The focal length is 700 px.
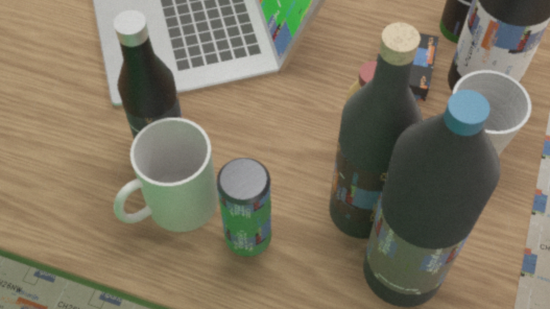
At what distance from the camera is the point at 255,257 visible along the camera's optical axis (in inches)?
30.61

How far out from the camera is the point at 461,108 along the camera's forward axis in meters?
0.503

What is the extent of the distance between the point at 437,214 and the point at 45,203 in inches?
18.63

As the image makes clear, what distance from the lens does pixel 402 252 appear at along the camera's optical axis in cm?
63.8

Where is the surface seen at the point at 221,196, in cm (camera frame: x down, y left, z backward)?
(4.1, 5.1, -67.3)

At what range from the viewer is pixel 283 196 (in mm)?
817

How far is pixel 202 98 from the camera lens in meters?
0.891

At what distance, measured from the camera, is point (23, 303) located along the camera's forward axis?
1480mm

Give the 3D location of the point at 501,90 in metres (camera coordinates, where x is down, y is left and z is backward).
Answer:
(-0.072, -0.256, -0.785)

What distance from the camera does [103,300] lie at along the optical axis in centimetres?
148.3

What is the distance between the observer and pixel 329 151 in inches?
33.42

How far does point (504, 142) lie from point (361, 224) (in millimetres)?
180

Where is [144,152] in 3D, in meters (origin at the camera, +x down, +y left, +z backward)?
(-0.002, 0.142, -0.759)

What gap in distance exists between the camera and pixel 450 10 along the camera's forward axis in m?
0.904

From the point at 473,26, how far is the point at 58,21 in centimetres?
55.0
